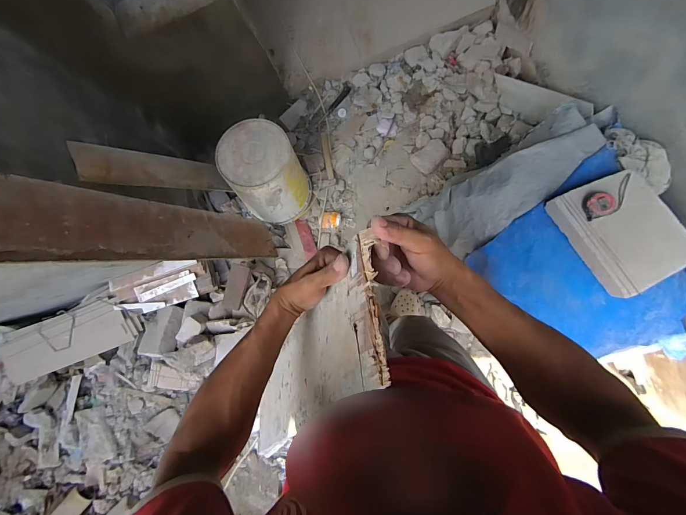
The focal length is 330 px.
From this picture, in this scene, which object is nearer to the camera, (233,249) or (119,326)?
(233,249)

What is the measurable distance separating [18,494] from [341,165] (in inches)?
87.31

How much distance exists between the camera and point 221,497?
0.315 meters

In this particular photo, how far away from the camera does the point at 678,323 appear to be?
1024mm

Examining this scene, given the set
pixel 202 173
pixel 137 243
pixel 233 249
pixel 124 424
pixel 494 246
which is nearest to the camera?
pixel 137 243

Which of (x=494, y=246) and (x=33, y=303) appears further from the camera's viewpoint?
(x=33, y=303)

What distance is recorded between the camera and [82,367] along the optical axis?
5.284ft

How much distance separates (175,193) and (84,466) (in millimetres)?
1356

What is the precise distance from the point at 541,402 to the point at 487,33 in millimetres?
1765

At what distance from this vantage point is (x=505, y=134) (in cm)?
141.6

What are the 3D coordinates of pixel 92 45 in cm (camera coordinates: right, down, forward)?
(-76.8, -64.9, 97.7)

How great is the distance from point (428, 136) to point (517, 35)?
556 mm

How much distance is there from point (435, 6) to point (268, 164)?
113.4 cm

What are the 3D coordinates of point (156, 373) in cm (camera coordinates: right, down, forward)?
(-77.4, 47.6, 134.6)

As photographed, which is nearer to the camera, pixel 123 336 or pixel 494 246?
pixel 494 246

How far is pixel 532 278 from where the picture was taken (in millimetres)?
989

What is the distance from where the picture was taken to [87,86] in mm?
1014

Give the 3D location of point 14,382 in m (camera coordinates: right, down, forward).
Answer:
(-1.643, 0.621, 1.611)

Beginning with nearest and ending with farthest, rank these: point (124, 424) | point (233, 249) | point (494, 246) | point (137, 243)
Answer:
point (137, 243), point (494, 246), point (233, 249), point (124, 424)

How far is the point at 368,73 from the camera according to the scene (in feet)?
5.202

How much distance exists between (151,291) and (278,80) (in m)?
1.102

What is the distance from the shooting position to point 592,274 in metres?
0.936

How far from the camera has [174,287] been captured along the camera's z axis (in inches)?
54.73
